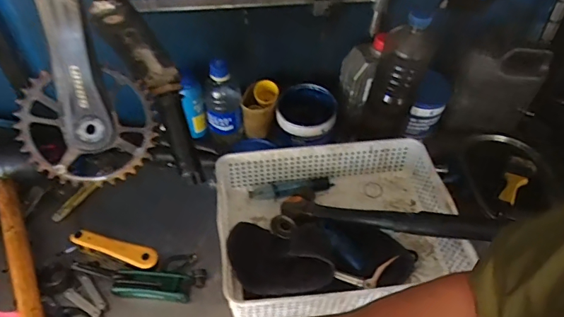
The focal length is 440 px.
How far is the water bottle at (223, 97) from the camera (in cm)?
74.3
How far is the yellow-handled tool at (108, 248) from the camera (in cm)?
64.4
